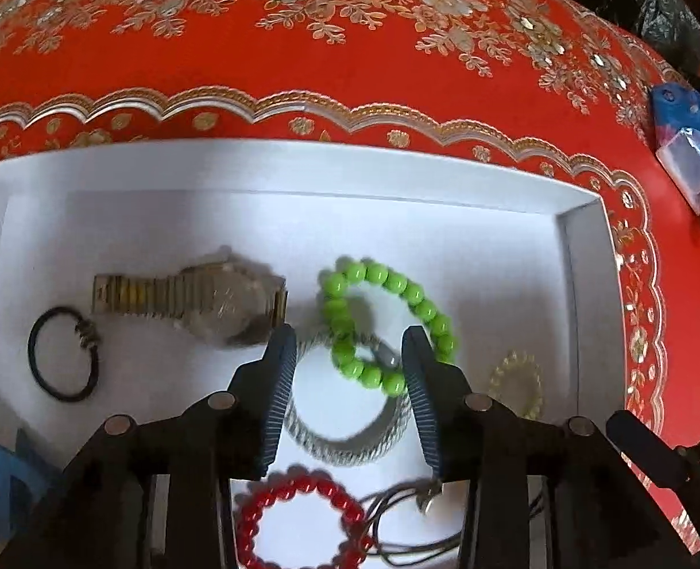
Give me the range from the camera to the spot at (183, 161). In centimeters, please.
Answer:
12.4 cm
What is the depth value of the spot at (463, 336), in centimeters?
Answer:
15.9 cm
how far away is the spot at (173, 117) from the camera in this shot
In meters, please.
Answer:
0.149 m
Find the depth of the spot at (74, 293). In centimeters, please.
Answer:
12.5 cm
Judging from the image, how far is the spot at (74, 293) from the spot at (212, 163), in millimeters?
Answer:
87 mm
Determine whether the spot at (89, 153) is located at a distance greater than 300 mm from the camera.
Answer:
No
